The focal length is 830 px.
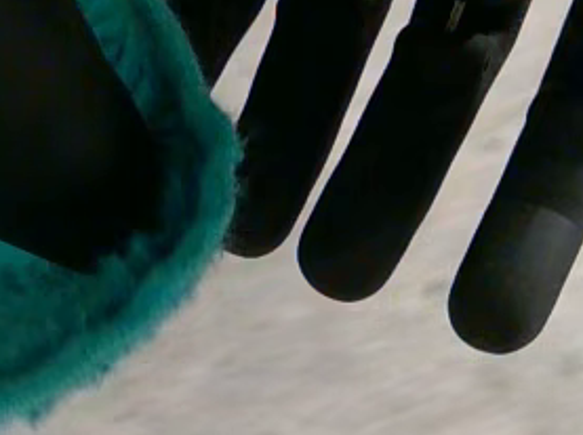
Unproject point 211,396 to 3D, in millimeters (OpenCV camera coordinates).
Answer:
(-54, 120, 545)

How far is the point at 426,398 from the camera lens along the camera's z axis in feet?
1.900

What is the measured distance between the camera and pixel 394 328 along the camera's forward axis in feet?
1.920

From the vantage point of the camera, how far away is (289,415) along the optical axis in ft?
1.818

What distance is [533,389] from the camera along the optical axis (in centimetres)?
59.9

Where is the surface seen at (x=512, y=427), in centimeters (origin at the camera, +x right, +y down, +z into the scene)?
(15.8, 15.1, 58.9)

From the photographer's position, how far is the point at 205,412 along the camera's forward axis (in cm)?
54.2

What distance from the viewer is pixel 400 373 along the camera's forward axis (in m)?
0.579

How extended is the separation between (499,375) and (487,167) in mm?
152

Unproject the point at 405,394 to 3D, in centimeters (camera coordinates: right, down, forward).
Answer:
(7.9, 12.4, 57.6)

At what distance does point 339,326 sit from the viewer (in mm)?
578

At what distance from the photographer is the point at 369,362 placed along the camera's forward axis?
0.576m

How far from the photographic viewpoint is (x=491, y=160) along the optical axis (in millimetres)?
626
